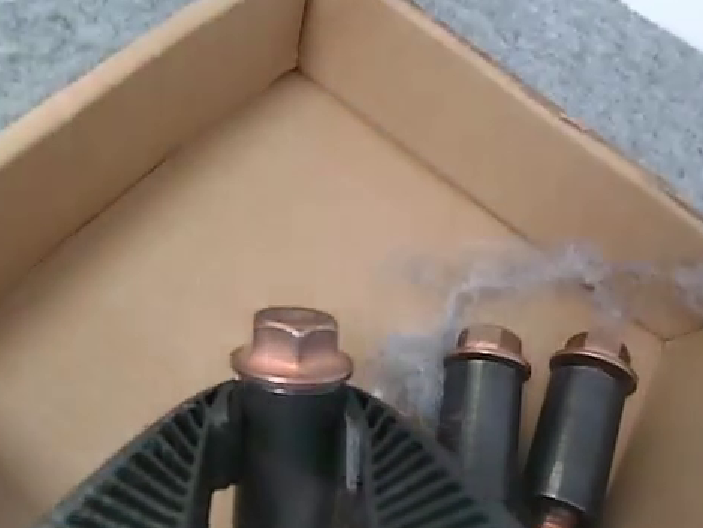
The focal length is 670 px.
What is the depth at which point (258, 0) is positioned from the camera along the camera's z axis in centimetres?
16.6

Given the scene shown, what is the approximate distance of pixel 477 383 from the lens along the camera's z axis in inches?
6.25

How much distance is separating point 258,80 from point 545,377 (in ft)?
0.375

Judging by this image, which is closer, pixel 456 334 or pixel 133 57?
pixel 133 57

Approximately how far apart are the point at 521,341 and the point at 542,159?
5.0 cm

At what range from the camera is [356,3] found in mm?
181

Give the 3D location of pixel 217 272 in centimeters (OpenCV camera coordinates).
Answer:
(-3.4, 0.2, 17.2)

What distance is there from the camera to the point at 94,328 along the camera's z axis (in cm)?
15.7

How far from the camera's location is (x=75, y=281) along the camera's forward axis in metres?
0.161

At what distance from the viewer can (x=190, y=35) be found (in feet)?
0.501

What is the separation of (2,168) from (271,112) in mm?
88

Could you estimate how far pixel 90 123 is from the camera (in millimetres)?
142

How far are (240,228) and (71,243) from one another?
4.2 cm

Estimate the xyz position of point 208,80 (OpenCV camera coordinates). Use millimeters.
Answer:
(-36, -47, 170)

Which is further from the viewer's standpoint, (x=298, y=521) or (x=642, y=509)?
(x=642, y=509)

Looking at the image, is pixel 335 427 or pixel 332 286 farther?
pixel 332 286

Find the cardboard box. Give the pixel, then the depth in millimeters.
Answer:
(136, 262), 167 millimeters

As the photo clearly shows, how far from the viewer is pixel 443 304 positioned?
7.24 inches
